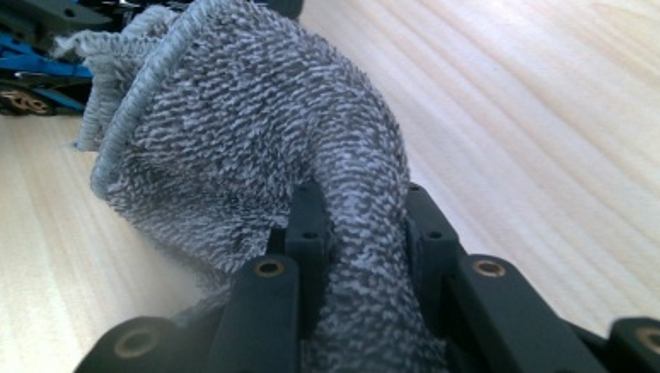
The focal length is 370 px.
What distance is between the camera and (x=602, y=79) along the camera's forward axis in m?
0.138

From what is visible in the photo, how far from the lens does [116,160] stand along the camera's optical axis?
9.0 cm

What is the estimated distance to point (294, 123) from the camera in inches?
3.41

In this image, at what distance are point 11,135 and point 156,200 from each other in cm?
12.1

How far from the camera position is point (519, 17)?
15.5cm

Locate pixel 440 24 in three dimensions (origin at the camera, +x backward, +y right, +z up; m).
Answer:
(-0.158, 0.047, 0.069)

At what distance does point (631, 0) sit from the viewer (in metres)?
0.152

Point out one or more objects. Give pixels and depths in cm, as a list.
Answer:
- bunched grey cloth [244, 121]: 8.6 cm

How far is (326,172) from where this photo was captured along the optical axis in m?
0.082

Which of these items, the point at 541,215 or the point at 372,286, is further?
the point at 541,215

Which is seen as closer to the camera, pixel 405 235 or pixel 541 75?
pixel 405 235

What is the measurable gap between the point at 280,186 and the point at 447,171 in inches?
2.58

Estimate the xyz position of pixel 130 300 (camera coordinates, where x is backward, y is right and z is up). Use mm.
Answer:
(-124, -68, -39)

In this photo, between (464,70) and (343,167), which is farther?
(464,70)

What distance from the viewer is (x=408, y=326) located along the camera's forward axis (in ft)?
0.211

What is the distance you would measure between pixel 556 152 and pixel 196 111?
11.7 cm

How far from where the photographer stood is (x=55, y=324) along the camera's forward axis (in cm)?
12.3

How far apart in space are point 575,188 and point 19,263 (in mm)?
198
